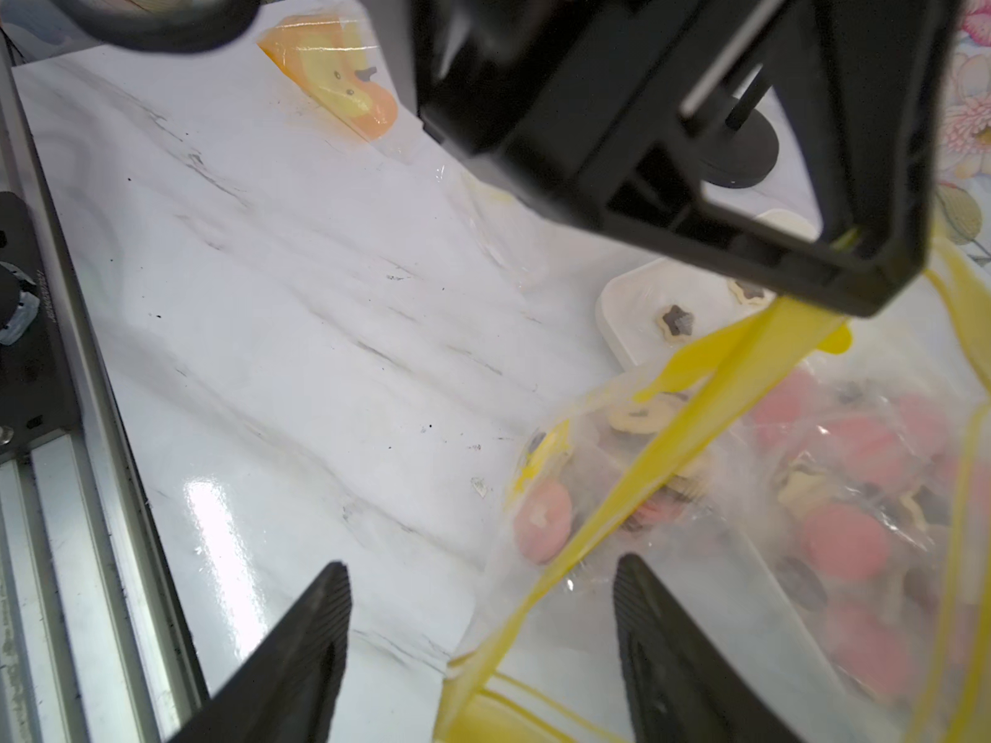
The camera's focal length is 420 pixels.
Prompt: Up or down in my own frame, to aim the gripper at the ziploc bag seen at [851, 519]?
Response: down

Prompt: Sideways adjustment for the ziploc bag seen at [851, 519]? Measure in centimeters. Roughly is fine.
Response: 23 to the right

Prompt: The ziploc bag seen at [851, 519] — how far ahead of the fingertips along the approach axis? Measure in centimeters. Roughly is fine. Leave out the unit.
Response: 13

